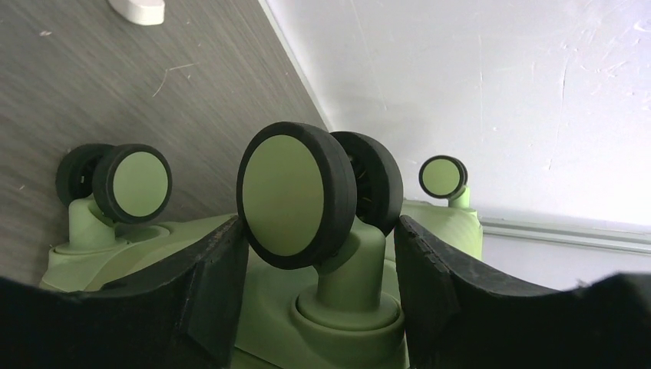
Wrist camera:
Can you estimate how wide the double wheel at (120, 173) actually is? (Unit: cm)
4.6 centimeters
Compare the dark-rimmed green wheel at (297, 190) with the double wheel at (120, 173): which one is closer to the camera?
The dark-rimmed green wheel
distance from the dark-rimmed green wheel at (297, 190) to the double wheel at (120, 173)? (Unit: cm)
14.7 centimeters
